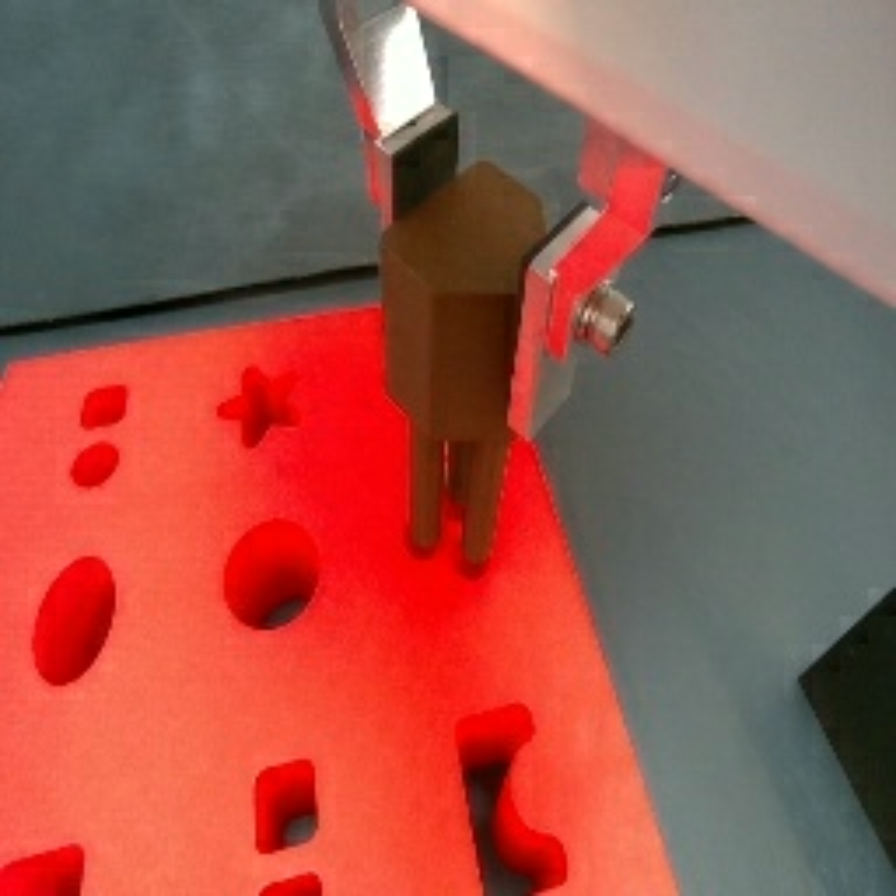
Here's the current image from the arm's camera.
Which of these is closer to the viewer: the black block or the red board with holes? red board with holes
